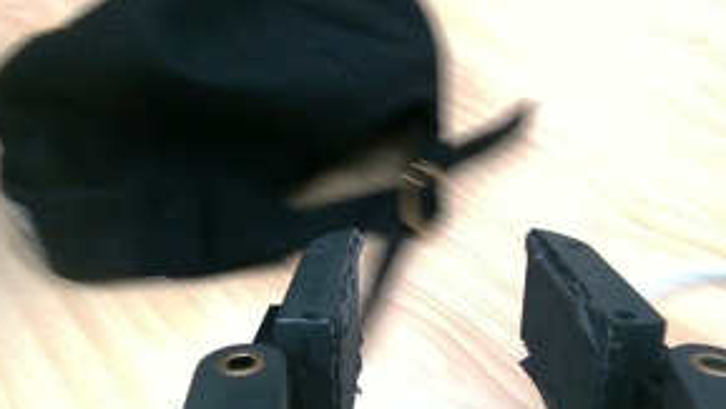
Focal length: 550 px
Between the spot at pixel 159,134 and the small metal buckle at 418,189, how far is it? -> about 102 mm
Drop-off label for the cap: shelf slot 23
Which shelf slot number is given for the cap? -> Slot 23
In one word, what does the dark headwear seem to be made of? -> Fabric
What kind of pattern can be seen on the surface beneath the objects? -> Wood grain lines
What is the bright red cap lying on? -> The cap is black, not red; it's on a light wooden surface.
